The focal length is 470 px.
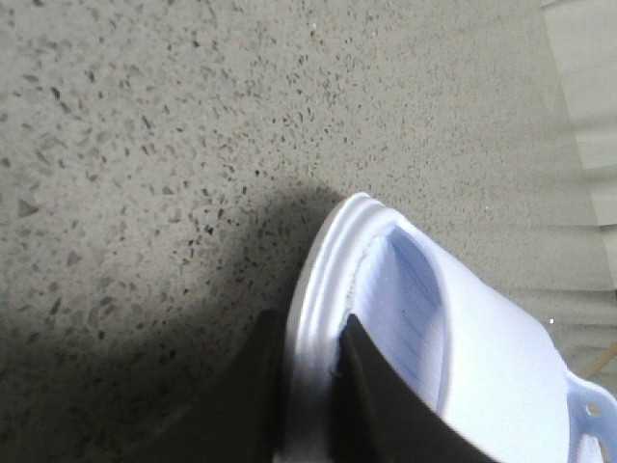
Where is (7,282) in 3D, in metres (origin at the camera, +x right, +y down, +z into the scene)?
(-0.058, 0.013, 0.092)

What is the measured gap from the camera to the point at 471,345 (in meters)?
0.153

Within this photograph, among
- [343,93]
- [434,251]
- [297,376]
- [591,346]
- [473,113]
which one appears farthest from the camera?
[591,346]

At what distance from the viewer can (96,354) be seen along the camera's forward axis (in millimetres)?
105

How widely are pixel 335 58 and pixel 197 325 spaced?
0.385ft

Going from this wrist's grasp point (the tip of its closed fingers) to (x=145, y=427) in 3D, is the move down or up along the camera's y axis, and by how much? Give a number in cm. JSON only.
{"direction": "down", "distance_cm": 1.8}

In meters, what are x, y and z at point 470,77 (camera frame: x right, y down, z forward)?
(0.106, -0.088, 0.313)

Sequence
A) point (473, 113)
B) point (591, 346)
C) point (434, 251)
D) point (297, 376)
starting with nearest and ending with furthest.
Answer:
point (297, 376), point (434, 251), point (473, 113), point (591, 346)

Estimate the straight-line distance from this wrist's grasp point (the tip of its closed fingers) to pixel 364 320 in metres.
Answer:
0.041

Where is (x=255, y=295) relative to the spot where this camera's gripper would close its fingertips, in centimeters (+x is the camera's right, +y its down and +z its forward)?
(-1.6, -0.8, 2.8)

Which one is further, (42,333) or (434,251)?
(434,251)

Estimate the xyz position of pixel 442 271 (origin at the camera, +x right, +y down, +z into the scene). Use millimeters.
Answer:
(45, 20, 159)

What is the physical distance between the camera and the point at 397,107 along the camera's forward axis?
0.749 feet

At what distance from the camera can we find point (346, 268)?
0.401 feet

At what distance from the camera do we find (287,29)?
0.545 feet

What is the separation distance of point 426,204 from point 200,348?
0.155m

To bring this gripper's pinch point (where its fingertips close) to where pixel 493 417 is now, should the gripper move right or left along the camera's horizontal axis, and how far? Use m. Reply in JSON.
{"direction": "right", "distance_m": 0.059}

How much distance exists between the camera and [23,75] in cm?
9.7

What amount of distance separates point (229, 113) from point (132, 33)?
3.4cm

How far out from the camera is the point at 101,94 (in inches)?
4.35

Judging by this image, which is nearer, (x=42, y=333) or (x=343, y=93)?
(x=42, y=333)

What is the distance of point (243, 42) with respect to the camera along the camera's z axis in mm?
148

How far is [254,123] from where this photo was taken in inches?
5.89

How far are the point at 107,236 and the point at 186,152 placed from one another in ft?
0.103

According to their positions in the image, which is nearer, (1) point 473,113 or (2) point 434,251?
(2) point 434,251

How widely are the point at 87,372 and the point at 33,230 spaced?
3.3 cm

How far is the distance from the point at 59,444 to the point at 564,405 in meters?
0.190
